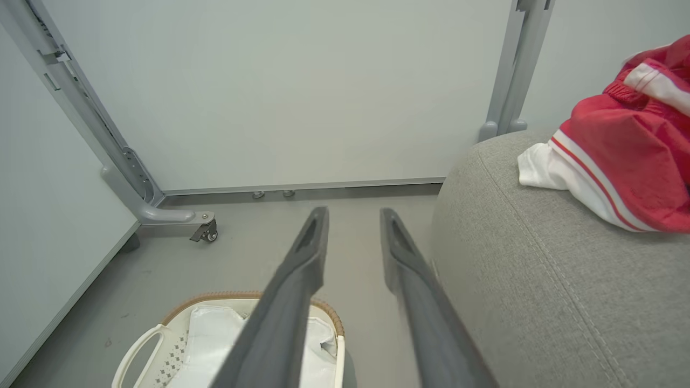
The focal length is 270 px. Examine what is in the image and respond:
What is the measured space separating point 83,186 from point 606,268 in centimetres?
87.8

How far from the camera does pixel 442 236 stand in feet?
1.35

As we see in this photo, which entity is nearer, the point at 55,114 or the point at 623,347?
the point at 623,347

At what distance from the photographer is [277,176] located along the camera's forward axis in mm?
770

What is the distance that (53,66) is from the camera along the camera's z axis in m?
0.53

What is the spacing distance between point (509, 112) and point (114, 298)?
1.06 m

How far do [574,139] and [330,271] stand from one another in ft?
1.68

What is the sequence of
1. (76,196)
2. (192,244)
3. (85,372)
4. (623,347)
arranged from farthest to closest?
(192,244) → (76,196) → (85,372) → (623,347)

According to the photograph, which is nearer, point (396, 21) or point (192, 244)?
point (396, 21)

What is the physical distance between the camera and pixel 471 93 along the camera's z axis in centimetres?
59.6

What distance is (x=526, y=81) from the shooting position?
57.1 centimetres

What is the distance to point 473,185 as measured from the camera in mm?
349

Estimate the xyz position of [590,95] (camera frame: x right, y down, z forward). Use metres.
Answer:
(0.558, -0.223, 0.575)

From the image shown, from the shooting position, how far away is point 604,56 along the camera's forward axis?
0.53 metres

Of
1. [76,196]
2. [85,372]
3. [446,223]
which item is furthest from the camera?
[76,196]

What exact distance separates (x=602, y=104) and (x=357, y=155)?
51.2 centimetres

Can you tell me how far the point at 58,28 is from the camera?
1.748 ft

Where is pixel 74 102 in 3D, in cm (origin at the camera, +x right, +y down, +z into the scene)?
(-59.8, -20.2, 55.3)

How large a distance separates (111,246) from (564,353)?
0.86m

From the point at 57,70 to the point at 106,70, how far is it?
0.09 metres

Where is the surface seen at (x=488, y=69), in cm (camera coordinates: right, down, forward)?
(31.2, -26.8, 56.3)

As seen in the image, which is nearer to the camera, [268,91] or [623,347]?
[623,347]

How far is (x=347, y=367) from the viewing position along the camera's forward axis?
46.4cm
